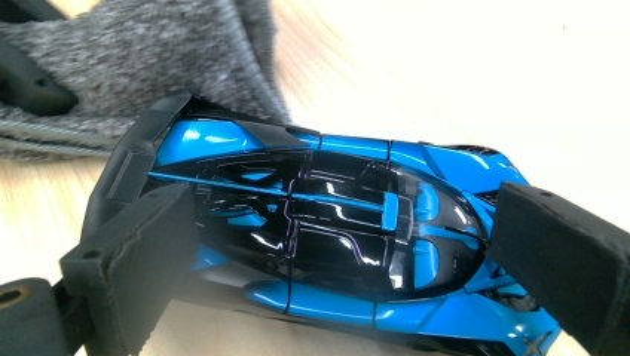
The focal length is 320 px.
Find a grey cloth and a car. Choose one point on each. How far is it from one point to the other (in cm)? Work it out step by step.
Grey cloth: at (143, 48), depth: about 10.2 cm
Car: at (343, 220), depth: about 9.1 cm
Offset in the image plane: about 8.3 cm
Depth offset = 10.2 - 9.1 = 1.1 cm
Total distance = sqrt(offset in the image plane^2 + depth offset^2) = sqrt(8.3^2 + 1.1^2) = 8.4 cm
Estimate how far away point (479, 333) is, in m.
0.085
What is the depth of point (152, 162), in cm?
10.6
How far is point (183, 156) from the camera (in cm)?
10.9
